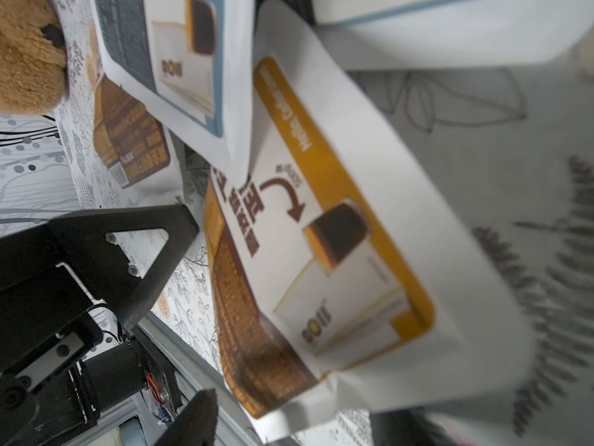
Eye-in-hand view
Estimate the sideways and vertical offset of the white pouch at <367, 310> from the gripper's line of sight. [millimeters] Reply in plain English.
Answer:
In the wrist camera view, aligning the jaws with the white pouch at <367, 310> takes a move of 14 mm to the right and 54 mm up.
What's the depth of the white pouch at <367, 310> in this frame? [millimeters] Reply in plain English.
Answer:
The depth of the white pouch at <367, 310> is 53 mm.
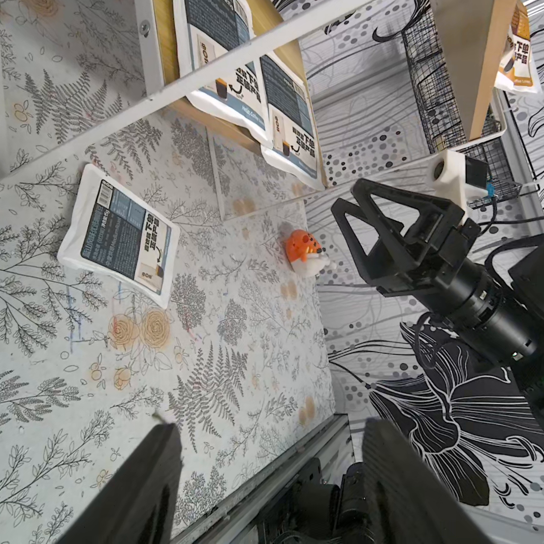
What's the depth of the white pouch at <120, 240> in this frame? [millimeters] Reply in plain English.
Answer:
The depth of the white pouch at <120, 240> is 328 mm.
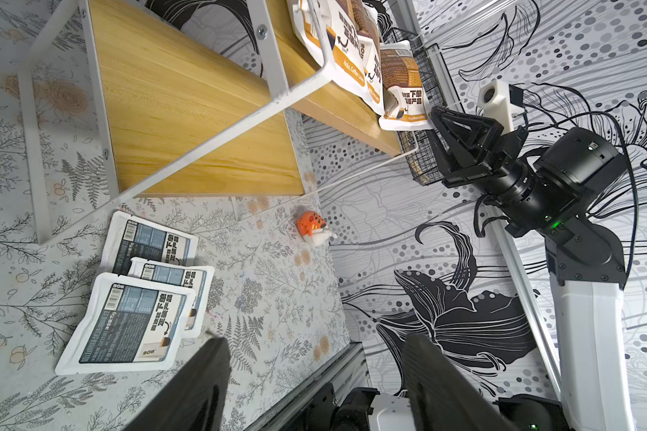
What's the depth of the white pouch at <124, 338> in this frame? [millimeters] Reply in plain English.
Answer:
The depth of the white pouch at <124, 338> is 316 mm.
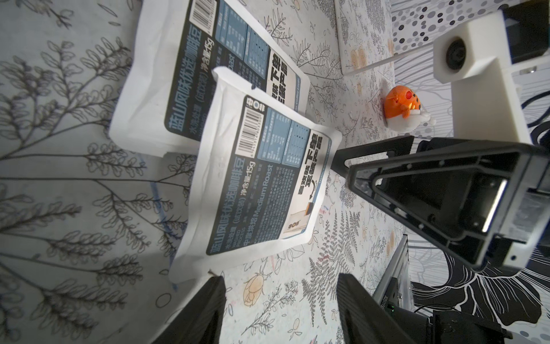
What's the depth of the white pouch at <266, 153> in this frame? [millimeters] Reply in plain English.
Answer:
The depth of the white pouch at <266, 153> is 106 mm.
